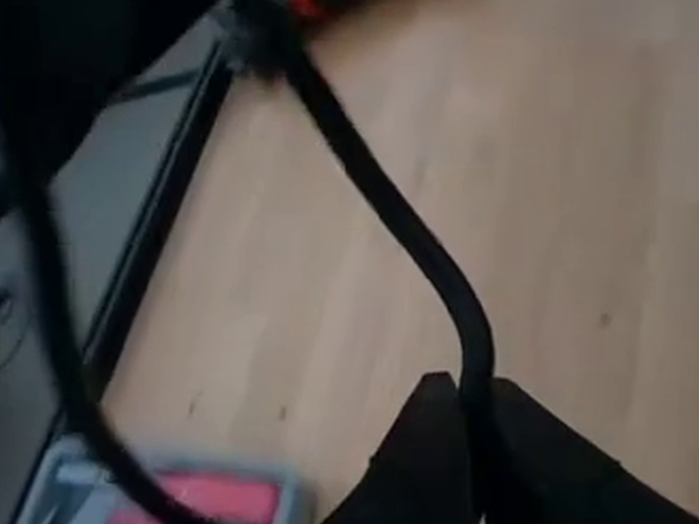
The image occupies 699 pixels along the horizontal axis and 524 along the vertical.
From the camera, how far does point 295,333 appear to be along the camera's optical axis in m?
0.397

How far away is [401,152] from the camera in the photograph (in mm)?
418

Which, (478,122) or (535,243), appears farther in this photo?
(478,122)

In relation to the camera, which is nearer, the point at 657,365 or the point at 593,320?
the point at 657,365

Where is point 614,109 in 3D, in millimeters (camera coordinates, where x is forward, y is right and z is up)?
(340, 134, 77)

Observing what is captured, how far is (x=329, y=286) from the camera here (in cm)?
39.8

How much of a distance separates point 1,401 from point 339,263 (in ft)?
6.790

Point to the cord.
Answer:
[395,224]

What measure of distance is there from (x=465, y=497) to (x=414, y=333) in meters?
0.283

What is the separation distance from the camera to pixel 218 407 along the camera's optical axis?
40.4cm

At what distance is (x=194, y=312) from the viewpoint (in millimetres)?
460

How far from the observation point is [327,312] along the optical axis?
39.0 centimetres

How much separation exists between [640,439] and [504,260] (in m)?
0.112

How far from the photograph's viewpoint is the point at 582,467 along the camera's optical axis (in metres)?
0.072

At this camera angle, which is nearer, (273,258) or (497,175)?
(497,175)

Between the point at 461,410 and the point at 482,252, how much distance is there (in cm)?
26.1

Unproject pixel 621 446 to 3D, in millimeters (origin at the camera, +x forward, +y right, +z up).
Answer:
(262, 108, -73)

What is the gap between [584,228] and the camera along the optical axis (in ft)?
1.044
